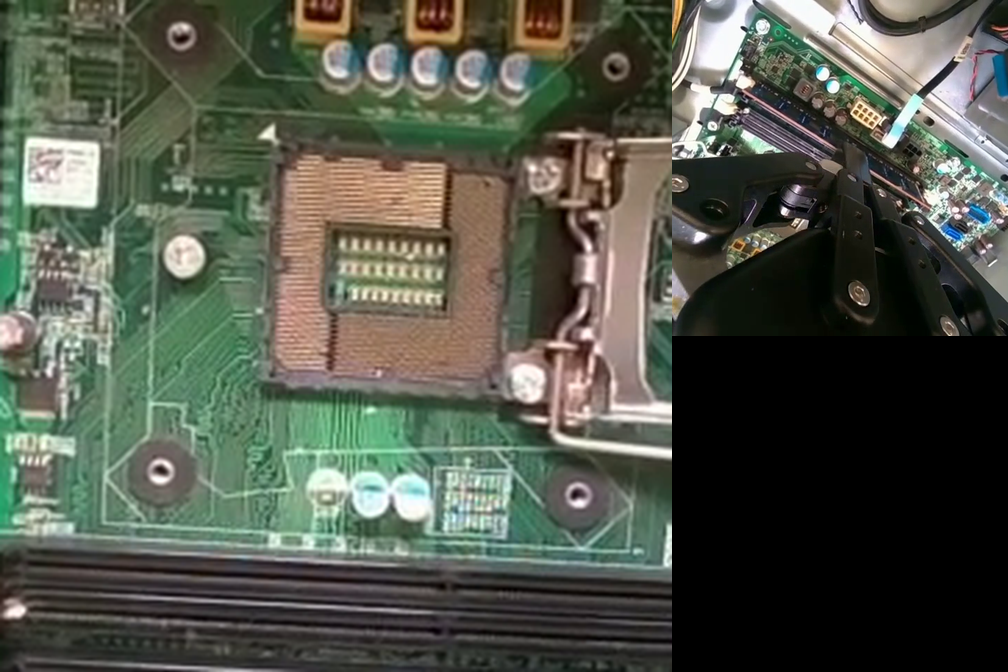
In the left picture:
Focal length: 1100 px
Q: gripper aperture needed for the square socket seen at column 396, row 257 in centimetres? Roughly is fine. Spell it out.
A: Four centimetres
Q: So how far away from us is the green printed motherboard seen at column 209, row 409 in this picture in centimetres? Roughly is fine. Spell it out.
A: Twenty centimetres
